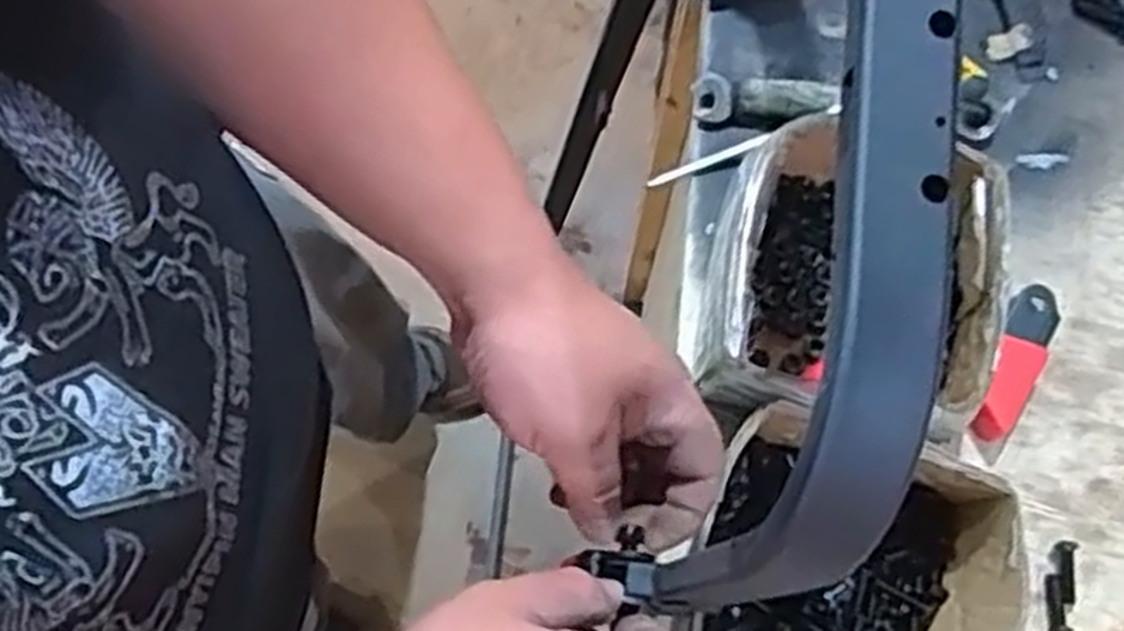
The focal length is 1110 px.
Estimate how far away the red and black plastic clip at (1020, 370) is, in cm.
60.5
